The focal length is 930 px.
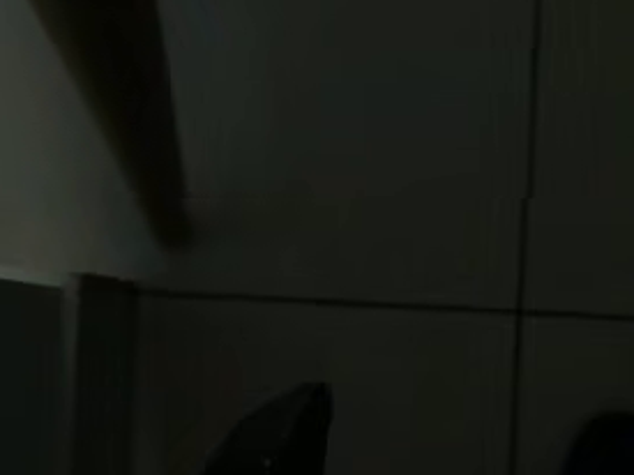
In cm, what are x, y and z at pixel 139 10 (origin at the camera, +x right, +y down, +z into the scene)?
(-6.0, -7.8, 33.9)

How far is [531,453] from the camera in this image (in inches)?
22.64

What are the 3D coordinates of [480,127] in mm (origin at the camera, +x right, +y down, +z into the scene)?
(108, -72, 605)

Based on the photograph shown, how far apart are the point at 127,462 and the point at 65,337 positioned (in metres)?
0.119

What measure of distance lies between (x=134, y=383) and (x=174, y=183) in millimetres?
159

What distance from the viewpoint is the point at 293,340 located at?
0.603 m

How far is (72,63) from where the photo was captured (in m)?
0.362

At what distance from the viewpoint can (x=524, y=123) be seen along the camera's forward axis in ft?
1.974

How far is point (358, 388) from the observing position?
0.595 metres

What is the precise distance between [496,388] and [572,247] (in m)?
0.104

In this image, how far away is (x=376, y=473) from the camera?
58.7cm

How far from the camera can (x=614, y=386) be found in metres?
0.573

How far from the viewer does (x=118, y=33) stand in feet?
1.114

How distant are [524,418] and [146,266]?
0.262 m

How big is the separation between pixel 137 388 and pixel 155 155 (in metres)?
0.206

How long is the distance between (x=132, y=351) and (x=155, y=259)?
6.1cm

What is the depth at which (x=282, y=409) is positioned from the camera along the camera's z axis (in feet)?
0.318

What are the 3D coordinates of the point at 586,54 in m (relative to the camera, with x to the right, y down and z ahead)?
(0.179, -0.122, 0.603)
